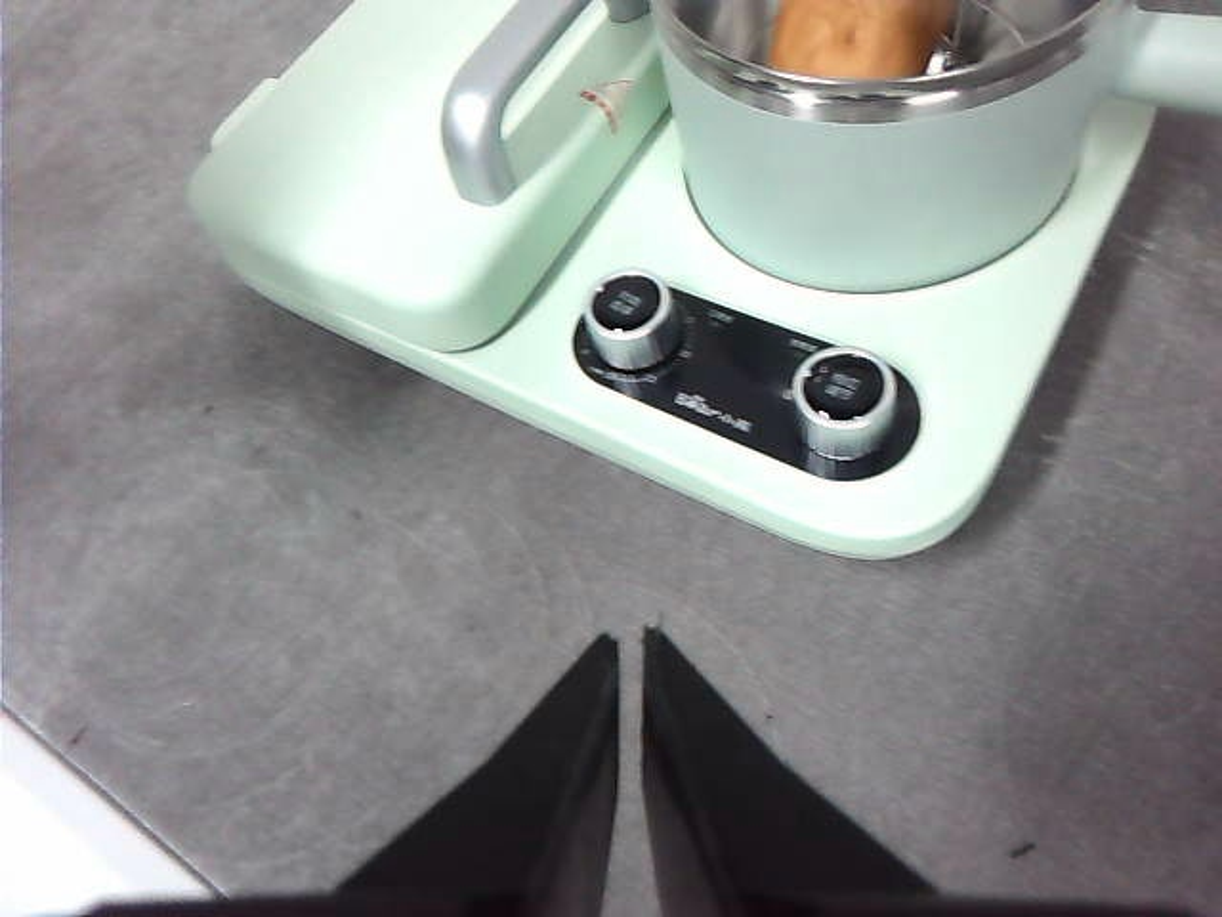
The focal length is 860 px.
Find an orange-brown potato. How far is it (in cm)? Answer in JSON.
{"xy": [837, 39], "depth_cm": 28.6}
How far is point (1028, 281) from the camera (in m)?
0.31
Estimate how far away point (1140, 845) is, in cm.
26.9
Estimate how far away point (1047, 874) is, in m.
0.27
